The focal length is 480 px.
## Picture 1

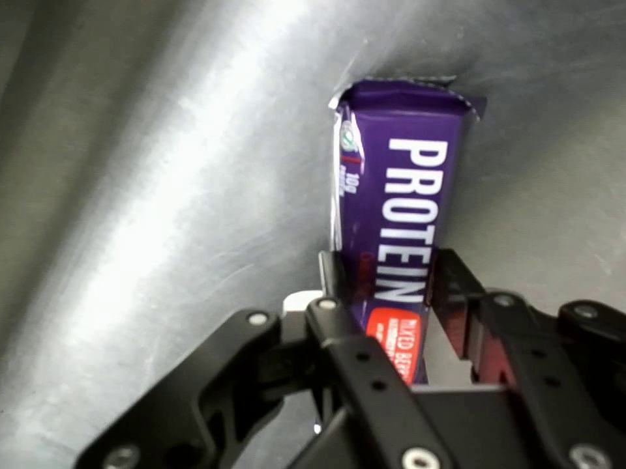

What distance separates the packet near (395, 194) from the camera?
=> 14.3 centimeters
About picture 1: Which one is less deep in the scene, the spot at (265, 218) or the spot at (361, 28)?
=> the spot at (361, 28)
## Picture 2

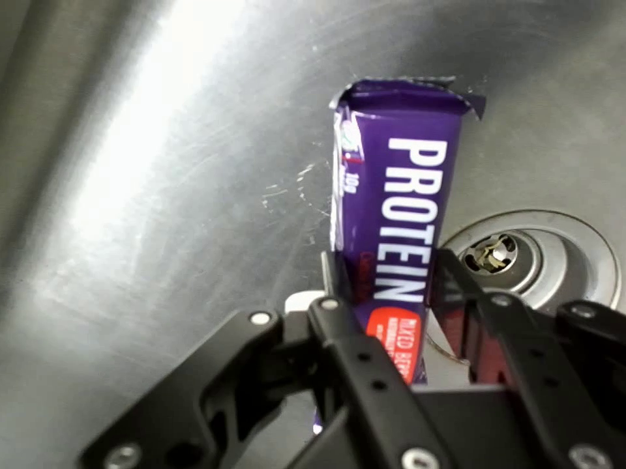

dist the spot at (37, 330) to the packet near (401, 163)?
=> 23.9 centimeters
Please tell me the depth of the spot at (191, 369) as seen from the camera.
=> 10.1 centimeters
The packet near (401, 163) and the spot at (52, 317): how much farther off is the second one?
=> 13.8 centimeters
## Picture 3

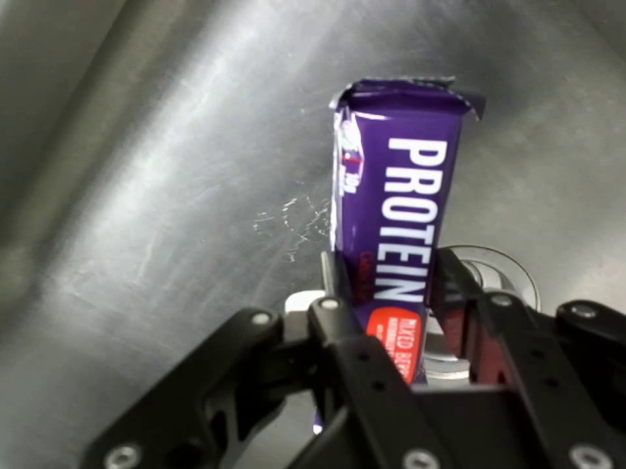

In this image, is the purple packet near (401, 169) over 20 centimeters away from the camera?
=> no
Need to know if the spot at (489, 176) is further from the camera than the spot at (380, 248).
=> yes
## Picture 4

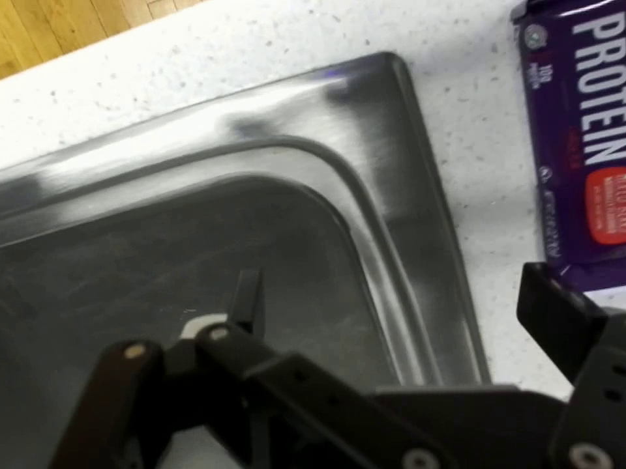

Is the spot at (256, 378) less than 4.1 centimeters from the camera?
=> no
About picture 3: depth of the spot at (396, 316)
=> 16.2 centimeters
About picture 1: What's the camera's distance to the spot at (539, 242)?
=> 17.5 centimeters
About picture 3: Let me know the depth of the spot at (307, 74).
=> 26.6 centimeters
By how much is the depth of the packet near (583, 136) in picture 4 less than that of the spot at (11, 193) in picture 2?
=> 3.9 centimeters
